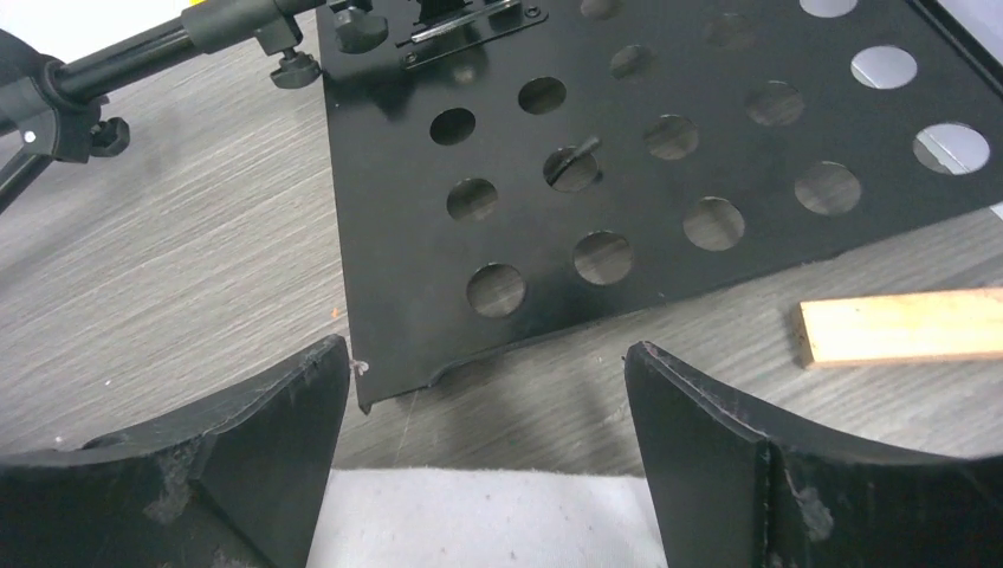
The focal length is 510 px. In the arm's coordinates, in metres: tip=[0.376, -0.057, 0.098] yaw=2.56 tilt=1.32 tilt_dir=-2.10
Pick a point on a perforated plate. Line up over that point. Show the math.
Perforated plate: at (662, 155)
Where the gripper would land: (532, 412)
Gap right in the picture ~ 0.066 m
Gap up in the picture ~ 0.100 m
Picture right, in the arm's axes = (cos(yaw), sin(yaw)) = (cos(2.56), sin(2.56)) = (-0.836, 0.549)
Picture up, in the arm's axes = (-sin(yaw), cos(yaw)) = (-0.549, -0.836)
Move = gap right * picture right + gap up * picture up = 0.066 * (-0.836, 0.549) + 0.100 * (-0.549, -0.836) = (-0.110, -0.047) m
Target = tip + move = (0.376, -0.057) + (-0.110, -0.047) = (0.266, -0.104) m
Length of the move = sqrt((-0.110)**2 + (-0.047)**2) = 0.120 m
Lined up before the move (within 0.02 m)? 0.120 >= 0.02, so no
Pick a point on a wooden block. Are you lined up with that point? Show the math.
Wooden block: at (905, 326)
Where the gripper would land: (532, 412)
Gap right in the picture ~ 0.146 m
Gap up in the picture ~ 0.022 m
Picture right, in the arm's axes = (cos(yaw), sin(yaw)) = (cos(2.56), sin(2.56)) = (-0.836, 0.549)
Picture up, in the arm's axes = (-sin(yaw), cos(yaw)) = (-0.549, -0.836)
Move = gap right * picture right + gap up * picture up = 0.146 * (-0.836, 0.549) + 0.022 * (-0.549, -0.836) = (-0.134, 0.062) m
Target = tip + move = (0.376, -0.057) + (-0.134, 0.062) = (0.242, 0.005) m
Length of the move = sqrt((-0.134)**2 + 0.062**2) = 0.148 m
Lined up (within 0.02 m)? 0.148 >= 0.02, so no
